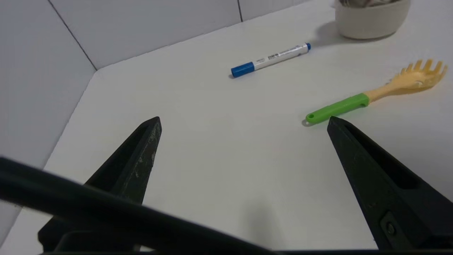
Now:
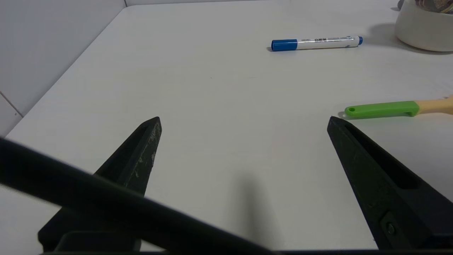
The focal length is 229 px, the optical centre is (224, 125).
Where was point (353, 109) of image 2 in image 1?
[312, 116]
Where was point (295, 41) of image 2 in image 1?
[251, 64]
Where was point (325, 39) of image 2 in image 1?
[277, 54]
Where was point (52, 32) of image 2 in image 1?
[33, 118]
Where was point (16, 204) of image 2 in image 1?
out of view
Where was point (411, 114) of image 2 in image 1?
[364, 104]
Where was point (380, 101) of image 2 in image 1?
[337, 99]
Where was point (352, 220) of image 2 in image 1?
[331, 221]
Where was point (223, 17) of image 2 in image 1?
[185, 56]
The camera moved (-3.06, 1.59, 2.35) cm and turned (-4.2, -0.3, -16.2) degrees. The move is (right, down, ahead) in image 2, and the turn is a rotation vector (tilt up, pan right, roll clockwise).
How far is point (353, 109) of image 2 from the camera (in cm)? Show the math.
In image 1: (312, 116)
Lens distortion: small
With the camera's turn undone = (312, 116) rotated by (4.2, 0.3, 16.2) degrees = (315, 125)
Parallax in x = 315 - 353 = -38 px
Pixels from centre = 315 - 224 = 91 px
Depth = (focal length × move right - pixels from centre × move ahead) / parallax = (229 × (-3.06) - 91 × 2.35) / (-38) = (-700.74 - 213.85) / (-38) = -914.59 / (-38) = 24.1 cm
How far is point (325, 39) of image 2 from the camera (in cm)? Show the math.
In image 1: (277, 54)
Lens distortion: small
With the camera's turn undone = (277, 54) rotated by (4.2, 0.3, 16.2) degrees = (300, 54)
Parallax in x = 300 - 325 = -25 px
Pixels from centre = 300 - 224 = 76 px
Depth = (focal length × move right - pixels from centre × move ahead) / parallax = (229 × (-3.06) - 76 × 2.35) / (-25) = (-700.74 - 178.6) / (-25) = -879.34 / (-25) = 35.2 cm
